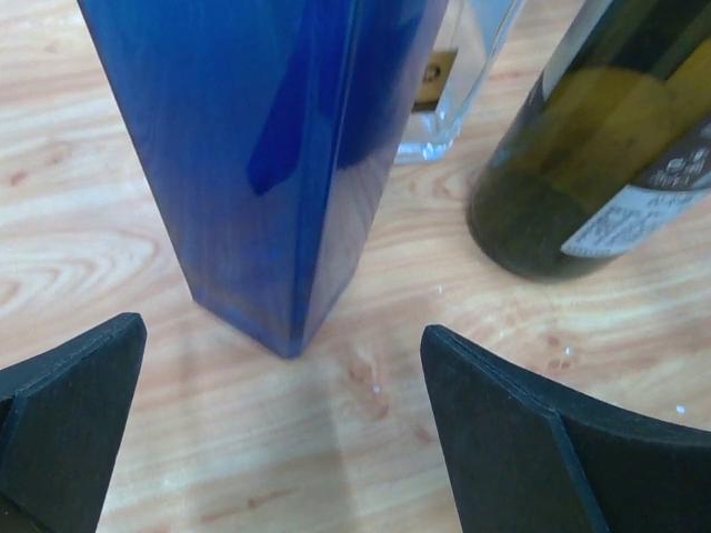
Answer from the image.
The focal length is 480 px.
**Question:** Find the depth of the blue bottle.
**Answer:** 3 inches

